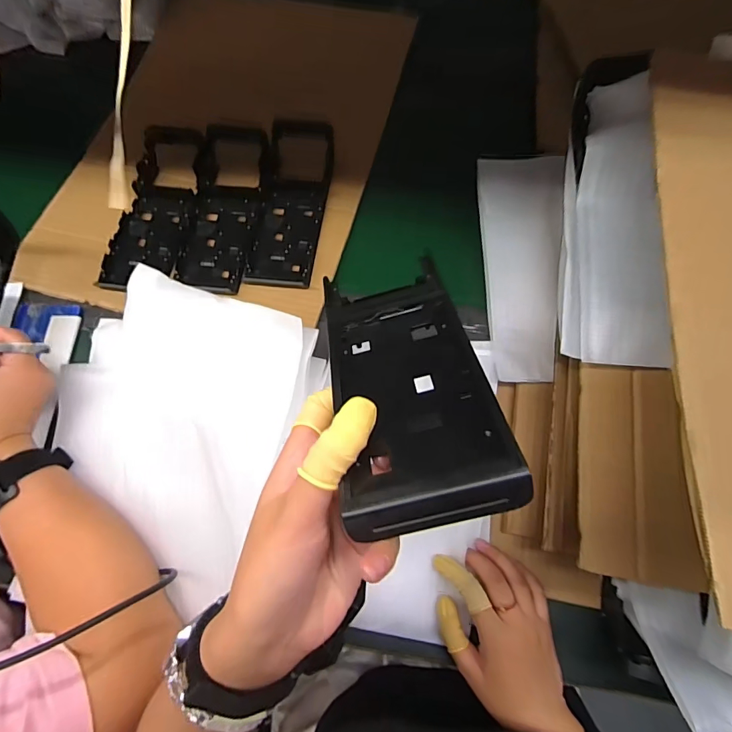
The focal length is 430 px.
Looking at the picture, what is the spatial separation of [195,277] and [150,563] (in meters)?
0.30

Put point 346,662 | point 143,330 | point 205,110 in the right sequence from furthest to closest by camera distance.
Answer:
point 205,110
point 346,662
point 143,330

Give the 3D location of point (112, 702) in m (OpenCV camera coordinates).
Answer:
(-0.169, 0.224, 0.288)

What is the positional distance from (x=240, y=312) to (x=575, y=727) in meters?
0.44

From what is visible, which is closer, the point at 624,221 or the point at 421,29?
the point at 624,221

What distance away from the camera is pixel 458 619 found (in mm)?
364

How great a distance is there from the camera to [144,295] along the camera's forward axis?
1.332 ft

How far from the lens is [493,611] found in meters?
0.34

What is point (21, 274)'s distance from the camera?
1.688 ft

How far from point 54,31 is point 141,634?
86.0 centimetres

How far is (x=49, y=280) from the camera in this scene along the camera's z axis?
518 mm

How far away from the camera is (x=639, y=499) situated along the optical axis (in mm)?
319

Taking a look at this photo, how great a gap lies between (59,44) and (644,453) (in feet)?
3.17

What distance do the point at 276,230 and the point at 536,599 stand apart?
46.8 centimetres

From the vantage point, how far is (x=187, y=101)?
0.64 metres

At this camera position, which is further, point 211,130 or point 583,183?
point 211,130

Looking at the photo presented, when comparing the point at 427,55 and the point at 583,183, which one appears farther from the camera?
the point at 427,55

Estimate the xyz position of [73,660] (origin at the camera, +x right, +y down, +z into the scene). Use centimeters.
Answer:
(-19.5, 19.6, 28.8)

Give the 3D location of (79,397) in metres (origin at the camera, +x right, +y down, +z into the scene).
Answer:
(-0.267, 0.030, 0.403)

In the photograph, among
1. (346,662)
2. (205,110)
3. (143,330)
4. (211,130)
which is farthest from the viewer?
(205,110)

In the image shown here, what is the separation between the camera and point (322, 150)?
21.20 inches

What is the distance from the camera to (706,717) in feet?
0.94

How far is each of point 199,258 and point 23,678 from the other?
1.319 ft
